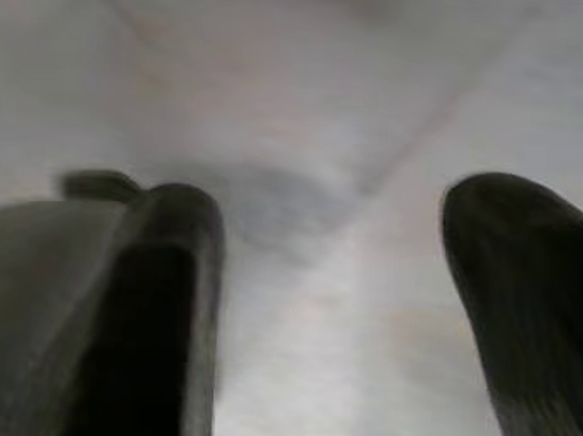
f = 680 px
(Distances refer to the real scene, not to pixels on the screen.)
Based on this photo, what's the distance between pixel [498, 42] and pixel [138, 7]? That's roughly 31.9 cm.
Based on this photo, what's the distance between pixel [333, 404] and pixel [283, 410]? That's roughly 4.6 cm.
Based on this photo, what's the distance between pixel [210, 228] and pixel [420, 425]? That's roughly 60.3 cm.
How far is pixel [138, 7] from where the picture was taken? That's 59.0 cm.
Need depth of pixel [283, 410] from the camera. 63.9 cm.
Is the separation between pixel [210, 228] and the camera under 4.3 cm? no
